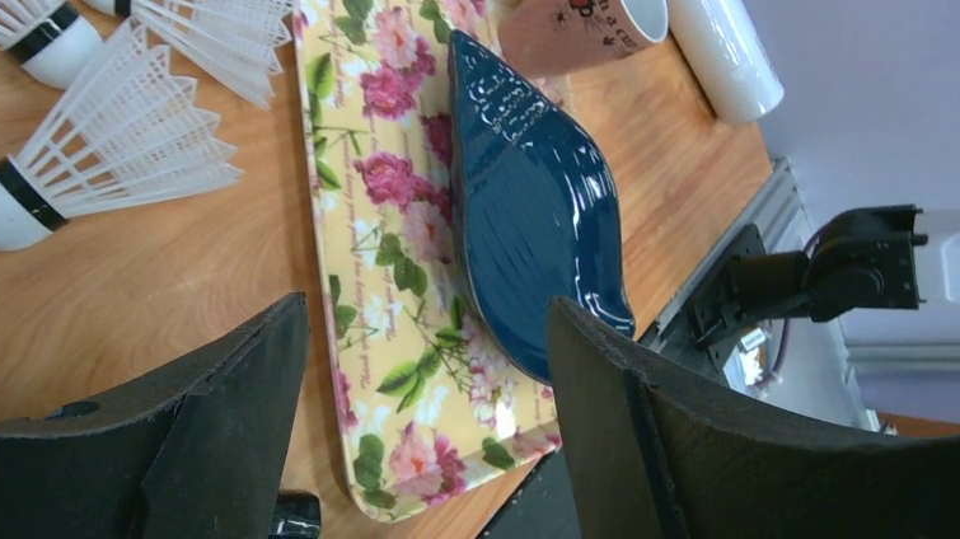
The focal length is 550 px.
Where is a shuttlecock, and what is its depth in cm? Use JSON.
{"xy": [122, 150], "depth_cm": 17.1}
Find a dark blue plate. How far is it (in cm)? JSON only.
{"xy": [538, 245], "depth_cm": 33.1}
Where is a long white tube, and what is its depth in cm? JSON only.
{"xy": [715, 31], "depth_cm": 51.8}
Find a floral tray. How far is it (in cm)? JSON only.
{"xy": [445, 415], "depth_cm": 28.4}
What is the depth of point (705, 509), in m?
0.064
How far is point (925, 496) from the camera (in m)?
0.040
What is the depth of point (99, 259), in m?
0.197
